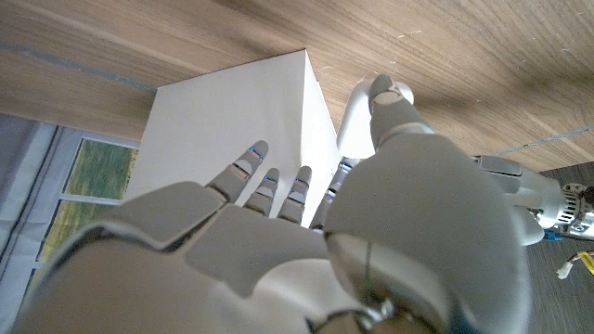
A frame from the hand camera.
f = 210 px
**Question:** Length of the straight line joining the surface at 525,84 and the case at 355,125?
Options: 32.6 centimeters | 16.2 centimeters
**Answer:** 32.6 centimeters

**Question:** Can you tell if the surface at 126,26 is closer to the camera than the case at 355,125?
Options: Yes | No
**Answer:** No

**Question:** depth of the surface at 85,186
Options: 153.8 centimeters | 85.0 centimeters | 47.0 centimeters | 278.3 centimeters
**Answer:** 47.0 centimeters

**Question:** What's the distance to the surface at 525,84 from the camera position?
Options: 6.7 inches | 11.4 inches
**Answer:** 11.4 inches

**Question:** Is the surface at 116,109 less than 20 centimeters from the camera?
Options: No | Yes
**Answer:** No

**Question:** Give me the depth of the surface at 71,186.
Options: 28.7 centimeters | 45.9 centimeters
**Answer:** 45.9 centimeters

